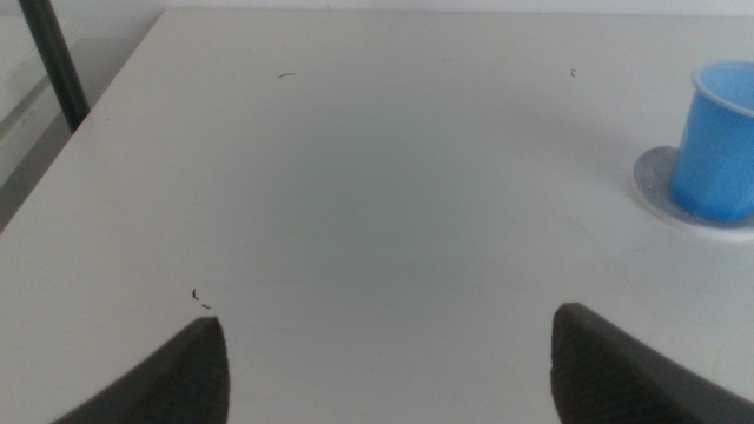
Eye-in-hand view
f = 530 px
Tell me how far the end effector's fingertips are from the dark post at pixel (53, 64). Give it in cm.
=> 39.1 centimeters
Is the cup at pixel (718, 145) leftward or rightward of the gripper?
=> right
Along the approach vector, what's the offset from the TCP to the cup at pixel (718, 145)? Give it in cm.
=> 19.1 centimeters
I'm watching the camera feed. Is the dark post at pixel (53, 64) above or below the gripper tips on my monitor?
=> above
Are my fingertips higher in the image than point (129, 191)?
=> no
